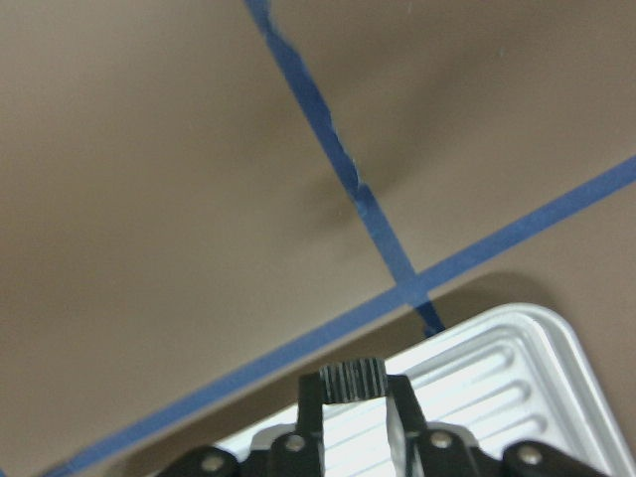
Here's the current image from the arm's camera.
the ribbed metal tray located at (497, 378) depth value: 21.9 cm
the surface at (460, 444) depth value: 10.8 cm
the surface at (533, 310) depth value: 20.6 cm
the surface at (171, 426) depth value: 23.6 cm
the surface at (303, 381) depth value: 14.4 cm
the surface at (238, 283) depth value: 21.7 cm
